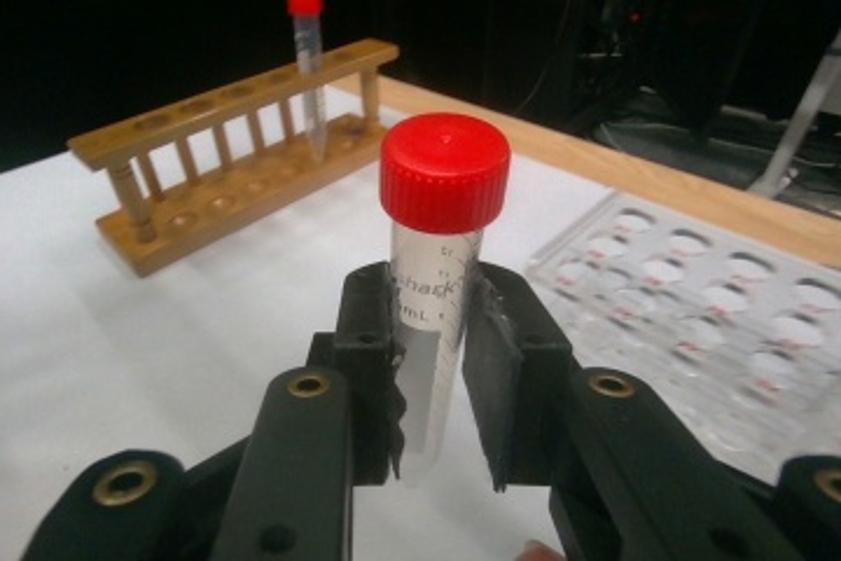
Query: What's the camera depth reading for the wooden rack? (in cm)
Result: 35.2
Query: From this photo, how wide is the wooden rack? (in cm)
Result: 9.0
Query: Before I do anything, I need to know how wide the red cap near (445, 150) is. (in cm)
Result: 1.6
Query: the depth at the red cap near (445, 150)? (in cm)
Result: 6.6
